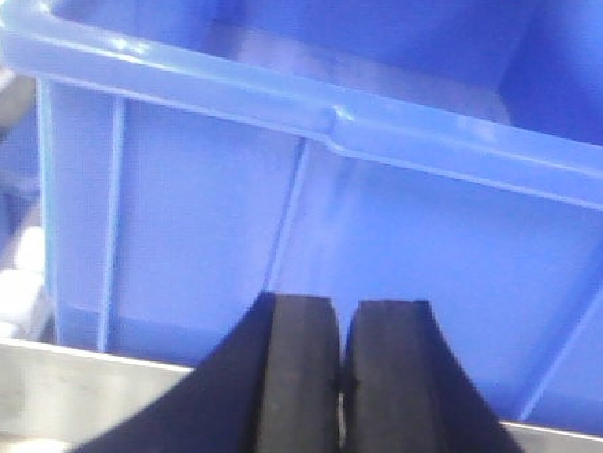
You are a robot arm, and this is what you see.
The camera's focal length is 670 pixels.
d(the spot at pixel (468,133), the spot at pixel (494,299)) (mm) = 91
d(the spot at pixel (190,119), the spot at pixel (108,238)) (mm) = 69
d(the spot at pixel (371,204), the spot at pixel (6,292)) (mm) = 207
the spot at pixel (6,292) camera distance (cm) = 36.1
